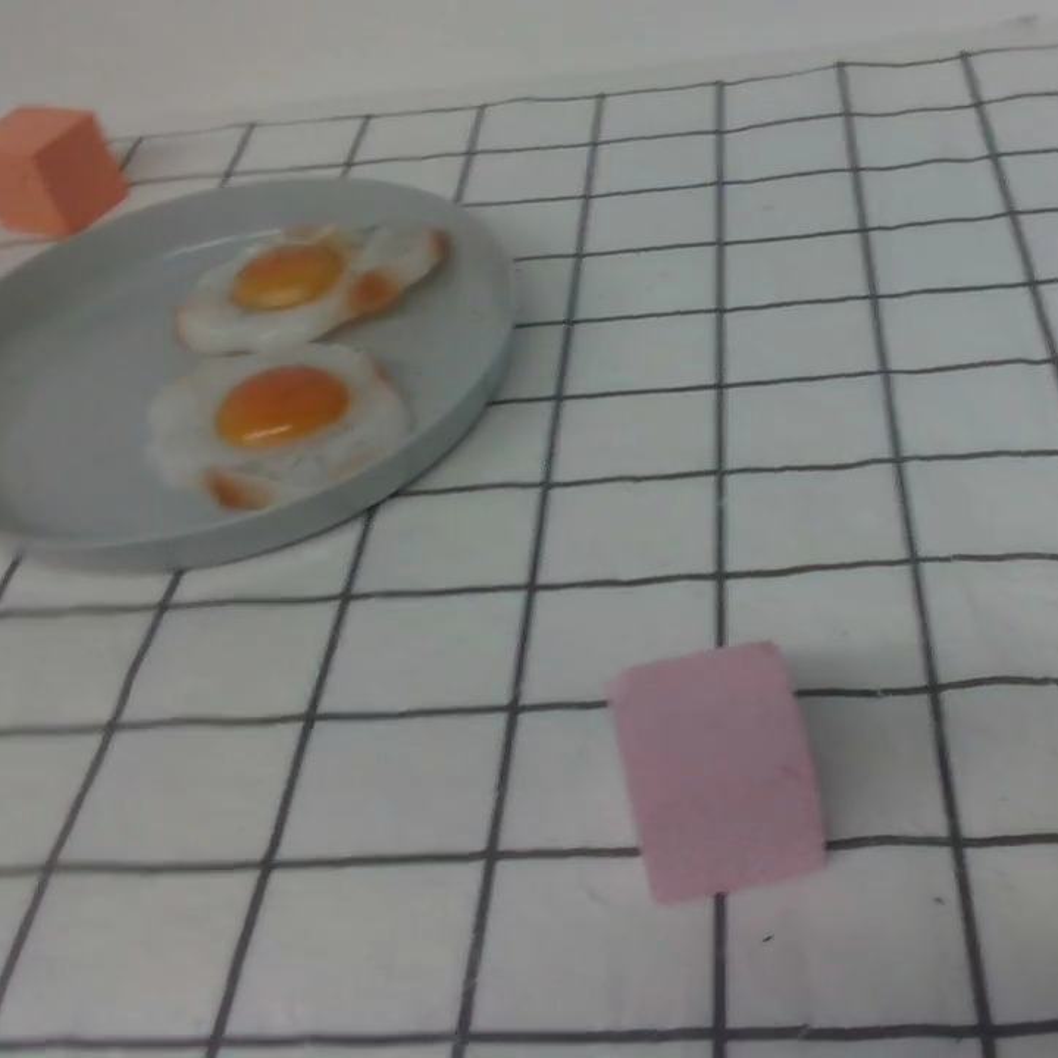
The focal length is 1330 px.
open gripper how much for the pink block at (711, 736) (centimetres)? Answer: 3.4 centimetres.
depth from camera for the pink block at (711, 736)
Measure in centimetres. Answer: 25.2 centimetres.
